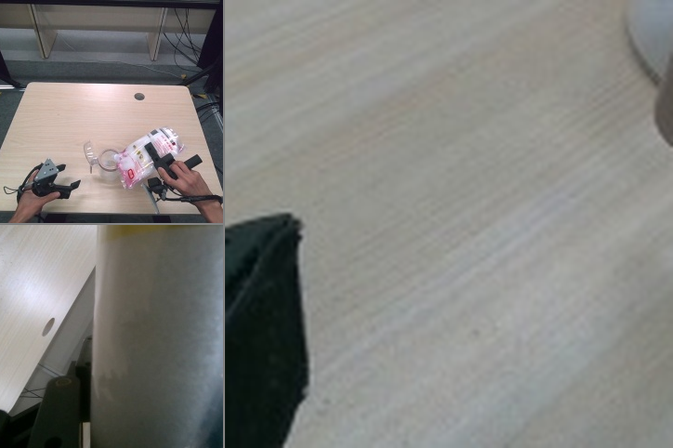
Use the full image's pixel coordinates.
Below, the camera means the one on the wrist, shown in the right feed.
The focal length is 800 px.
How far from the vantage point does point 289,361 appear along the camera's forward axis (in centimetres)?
9.2

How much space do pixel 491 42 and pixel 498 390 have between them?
9.7 cm

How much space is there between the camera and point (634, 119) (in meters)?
0.19

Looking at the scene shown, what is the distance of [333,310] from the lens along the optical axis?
0.507 feet

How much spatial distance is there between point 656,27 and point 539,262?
70 millimetres

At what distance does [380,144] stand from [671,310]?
0.07 meters

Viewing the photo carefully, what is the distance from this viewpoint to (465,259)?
16.2 centimetres

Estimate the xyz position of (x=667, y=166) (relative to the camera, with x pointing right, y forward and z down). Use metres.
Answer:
(0.051, 0.179, -0.013)

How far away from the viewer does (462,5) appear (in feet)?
0.70

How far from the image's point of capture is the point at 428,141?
0.18 meters

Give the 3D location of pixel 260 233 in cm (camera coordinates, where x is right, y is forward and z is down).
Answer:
(-2.0, 8.9, 0.1)

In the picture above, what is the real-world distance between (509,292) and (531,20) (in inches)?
3.41

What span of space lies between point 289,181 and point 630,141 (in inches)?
3.05

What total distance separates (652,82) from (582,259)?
60mm

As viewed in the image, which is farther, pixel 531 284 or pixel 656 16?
pixel 656 16

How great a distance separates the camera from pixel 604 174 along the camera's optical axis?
177mm

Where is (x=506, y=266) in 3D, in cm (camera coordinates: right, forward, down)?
(1.2, 16.2, 0.8)

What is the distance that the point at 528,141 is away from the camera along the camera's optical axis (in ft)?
0.60

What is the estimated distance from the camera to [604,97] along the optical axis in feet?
0.63

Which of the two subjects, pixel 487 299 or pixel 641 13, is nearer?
pixel 487 299
